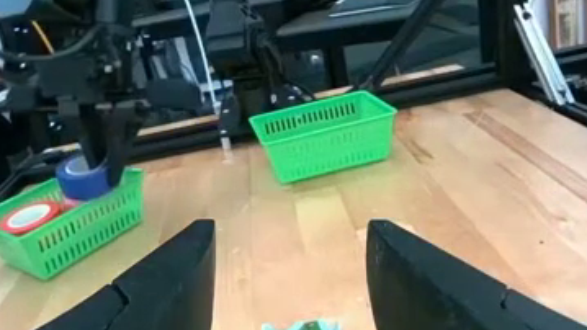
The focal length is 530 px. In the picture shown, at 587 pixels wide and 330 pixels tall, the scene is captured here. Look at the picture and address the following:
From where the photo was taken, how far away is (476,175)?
21.95 inches

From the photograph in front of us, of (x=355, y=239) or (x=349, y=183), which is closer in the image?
(x=355, y=239)

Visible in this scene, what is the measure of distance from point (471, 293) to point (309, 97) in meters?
0.737

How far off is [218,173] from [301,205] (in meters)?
0.164

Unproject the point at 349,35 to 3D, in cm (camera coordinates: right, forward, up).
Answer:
(12.1, 120.0, 29.2)

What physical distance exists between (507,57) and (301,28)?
561 millimetres

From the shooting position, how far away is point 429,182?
22.16 inches

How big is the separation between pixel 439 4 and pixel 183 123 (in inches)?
17.05

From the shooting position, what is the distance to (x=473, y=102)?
77.1cm

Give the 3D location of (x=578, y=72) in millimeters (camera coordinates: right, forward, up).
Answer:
(390, 768, 129)

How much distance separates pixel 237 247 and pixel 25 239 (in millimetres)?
202

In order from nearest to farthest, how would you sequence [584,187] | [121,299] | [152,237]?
[121,299]
[584,187]
[152,237]

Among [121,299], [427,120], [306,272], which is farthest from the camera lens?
[427,120]

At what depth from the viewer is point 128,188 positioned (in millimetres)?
565

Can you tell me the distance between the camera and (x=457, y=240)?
45.4 centimetres

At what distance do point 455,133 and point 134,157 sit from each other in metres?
0.456

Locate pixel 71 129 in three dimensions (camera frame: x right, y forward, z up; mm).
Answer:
(-217, 495, 34)

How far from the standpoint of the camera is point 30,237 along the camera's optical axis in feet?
1.585

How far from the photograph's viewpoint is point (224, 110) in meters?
0.765

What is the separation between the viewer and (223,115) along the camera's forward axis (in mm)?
766

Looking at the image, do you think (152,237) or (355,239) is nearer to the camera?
(355,239)

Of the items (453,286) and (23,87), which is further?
(23,87)

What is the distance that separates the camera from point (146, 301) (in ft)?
0.228
